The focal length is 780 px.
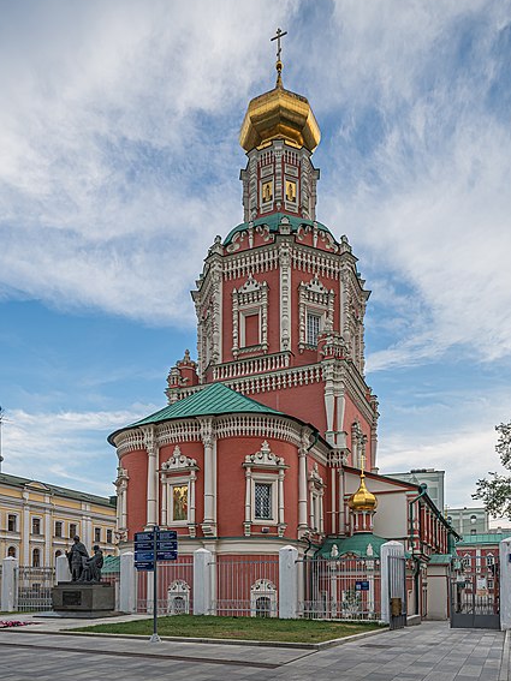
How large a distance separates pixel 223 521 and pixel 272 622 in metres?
7.53

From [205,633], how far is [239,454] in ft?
36.7

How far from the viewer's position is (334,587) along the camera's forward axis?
25.7 m

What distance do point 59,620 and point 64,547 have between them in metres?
36.6

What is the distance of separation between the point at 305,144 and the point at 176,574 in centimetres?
2529

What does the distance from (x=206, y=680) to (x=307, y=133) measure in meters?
35.6

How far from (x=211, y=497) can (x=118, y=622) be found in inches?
289

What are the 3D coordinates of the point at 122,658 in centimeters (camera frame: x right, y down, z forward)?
(-252, 602, 1479)

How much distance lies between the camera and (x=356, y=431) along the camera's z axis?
37.3 metres

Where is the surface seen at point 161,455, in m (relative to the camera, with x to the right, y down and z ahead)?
(-3.65, 4.49, 30.47)

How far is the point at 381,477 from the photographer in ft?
119

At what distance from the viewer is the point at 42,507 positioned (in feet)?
187

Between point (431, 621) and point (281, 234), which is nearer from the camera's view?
point (431, 621)

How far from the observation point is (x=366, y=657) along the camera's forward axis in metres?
15.1

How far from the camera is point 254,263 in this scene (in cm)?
3848

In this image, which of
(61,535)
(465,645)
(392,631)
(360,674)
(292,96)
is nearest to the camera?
(360,674)

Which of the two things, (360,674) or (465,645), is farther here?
(465,645)

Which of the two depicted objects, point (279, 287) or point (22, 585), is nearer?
point (22, 585)

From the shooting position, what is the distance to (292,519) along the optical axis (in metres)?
29.8

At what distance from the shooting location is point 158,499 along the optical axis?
29997 mm

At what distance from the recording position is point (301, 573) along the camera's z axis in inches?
1100

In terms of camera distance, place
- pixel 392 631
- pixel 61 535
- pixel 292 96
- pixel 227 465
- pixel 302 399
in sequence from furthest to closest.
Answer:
pixel 61 535, pixel 292 96, pixel 302 399, pixel 227 465, pixel 392 631

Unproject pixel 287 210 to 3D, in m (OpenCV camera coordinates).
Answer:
(1.72, -6.89, 41.54)
